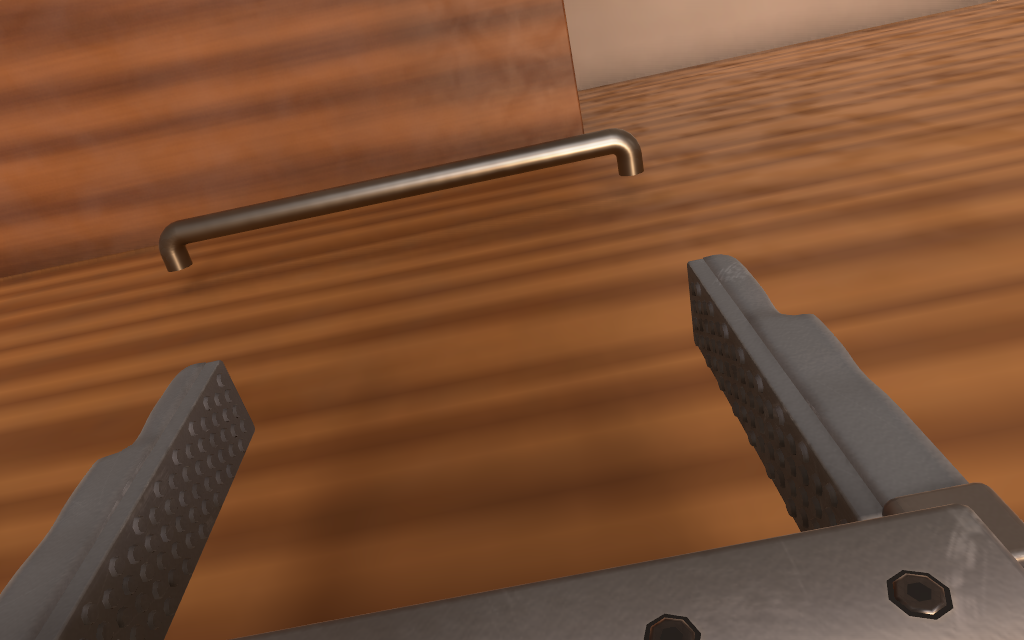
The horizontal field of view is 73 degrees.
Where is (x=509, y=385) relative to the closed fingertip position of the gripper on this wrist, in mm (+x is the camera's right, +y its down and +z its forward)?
(10, 18, 105)

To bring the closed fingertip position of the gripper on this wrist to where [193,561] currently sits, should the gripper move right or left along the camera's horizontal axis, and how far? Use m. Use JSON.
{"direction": "left", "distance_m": 0.046}

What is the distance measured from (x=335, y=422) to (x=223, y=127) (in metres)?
0.40

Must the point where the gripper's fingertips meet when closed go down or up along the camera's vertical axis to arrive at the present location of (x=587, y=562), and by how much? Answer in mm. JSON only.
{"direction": "down", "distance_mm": 54}

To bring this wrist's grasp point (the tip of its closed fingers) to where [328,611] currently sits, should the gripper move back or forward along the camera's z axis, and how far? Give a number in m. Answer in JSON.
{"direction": "forward", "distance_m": 0.021}

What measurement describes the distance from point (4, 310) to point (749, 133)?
570mm

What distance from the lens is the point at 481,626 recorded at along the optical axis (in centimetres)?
6.4

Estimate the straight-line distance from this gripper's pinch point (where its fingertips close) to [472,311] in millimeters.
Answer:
176

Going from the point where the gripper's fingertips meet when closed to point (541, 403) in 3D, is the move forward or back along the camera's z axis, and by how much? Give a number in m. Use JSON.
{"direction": "forward", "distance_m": 0.089}

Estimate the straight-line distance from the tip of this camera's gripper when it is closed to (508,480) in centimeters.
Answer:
6.9

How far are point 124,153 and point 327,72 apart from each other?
0.18 meters

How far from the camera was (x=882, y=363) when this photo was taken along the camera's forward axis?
0.22 metres

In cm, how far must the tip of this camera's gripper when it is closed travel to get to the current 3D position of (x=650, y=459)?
7.9

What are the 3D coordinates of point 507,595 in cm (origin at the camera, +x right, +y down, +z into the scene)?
(0.0, 2.6, 6.6)

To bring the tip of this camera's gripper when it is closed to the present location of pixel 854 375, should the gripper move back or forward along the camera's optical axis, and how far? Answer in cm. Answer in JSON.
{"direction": "back", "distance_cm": 5.1}

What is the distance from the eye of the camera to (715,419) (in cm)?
21.4

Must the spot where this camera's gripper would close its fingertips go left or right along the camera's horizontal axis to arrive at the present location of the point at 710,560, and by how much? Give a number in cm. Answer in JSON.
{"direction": "right", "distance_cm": 3.0}

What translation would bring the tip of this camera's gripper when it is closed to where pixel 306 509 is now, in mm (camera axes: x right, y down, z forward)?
(-52, 52, 61)

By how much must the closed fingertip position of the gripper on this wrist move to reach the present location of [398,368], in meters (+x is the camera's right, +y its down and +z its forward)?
(-0.036, 0.014, 0.137)

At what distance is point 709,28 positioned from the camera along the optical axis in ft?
3.02
